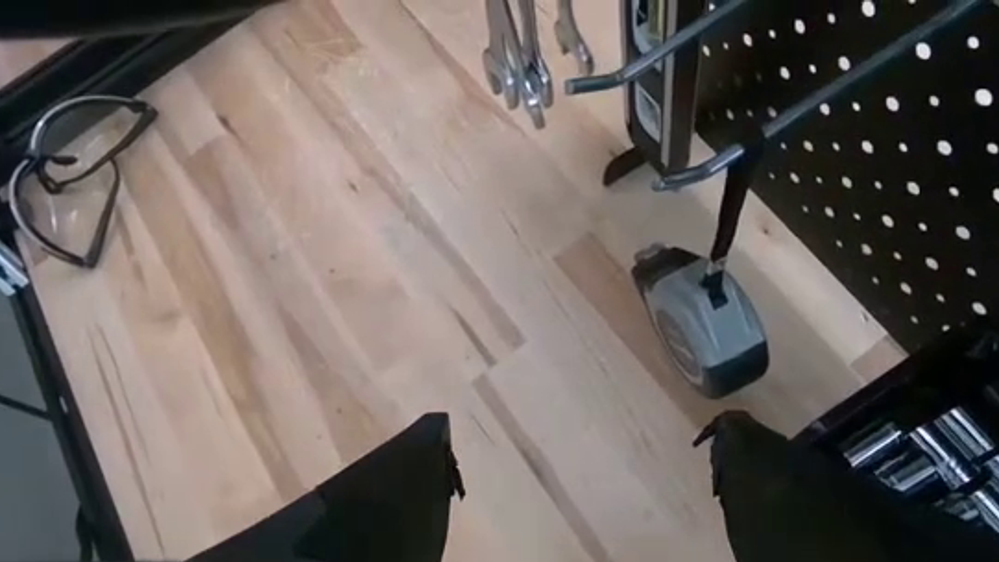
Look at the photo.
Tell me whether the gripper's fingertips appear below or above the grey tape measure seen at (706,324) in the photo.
below

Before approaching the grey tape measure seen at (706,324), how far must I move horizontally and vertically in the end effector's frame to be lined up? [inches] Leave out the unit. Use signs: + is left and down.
[-2.2, 0.9]

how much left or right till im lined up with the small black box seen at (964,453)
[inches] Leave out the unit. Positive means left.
-6.6

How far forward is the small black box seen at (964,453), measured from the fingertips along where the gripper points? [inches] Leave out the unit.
4.5

